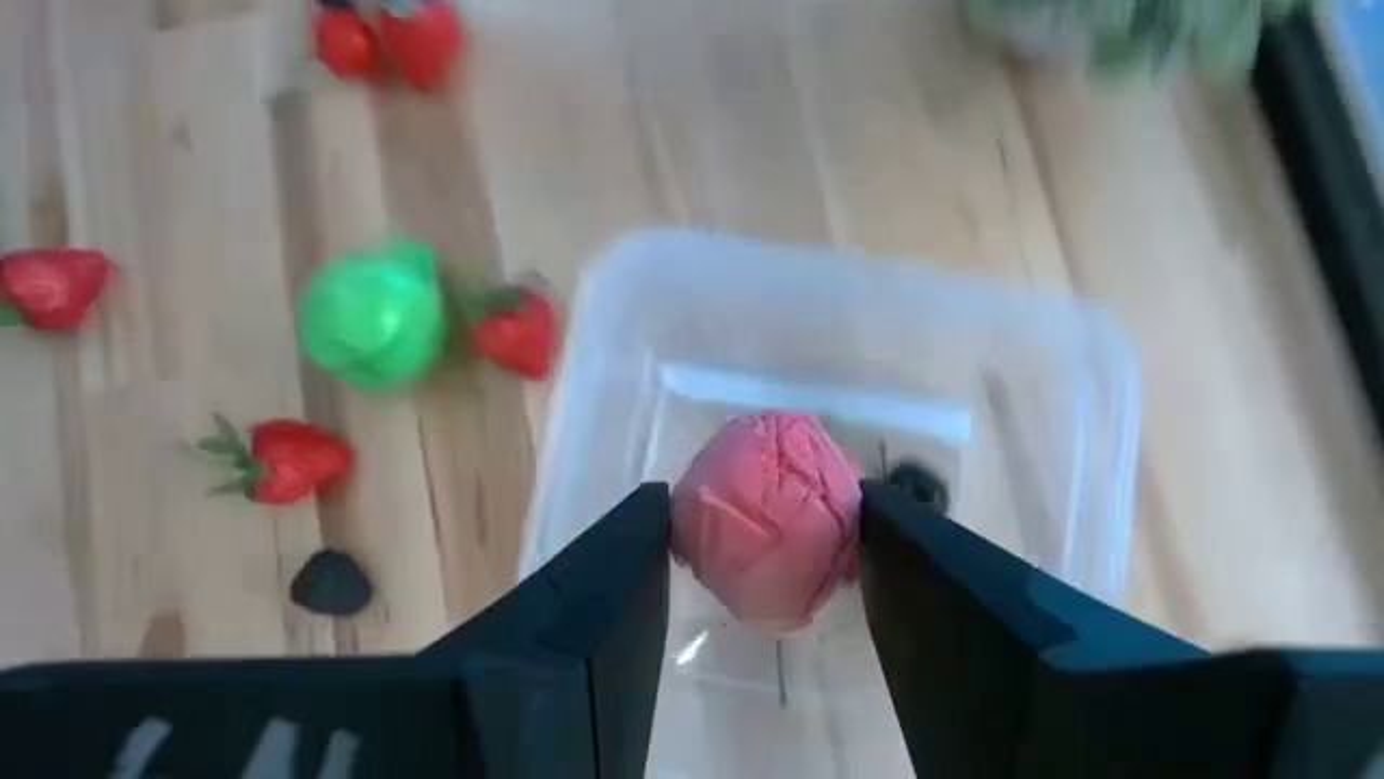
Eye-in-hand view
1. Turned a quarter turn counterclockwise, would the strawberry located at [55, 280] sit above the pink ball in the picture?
No
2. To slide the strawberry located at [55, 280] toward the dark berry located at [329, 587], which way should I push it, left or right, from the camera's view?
Right
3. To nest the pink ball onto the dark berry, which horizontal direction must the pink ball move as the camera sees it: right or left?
Left
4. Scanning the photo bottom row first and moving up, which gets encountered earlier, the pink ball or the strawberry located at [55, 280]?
The pink ball
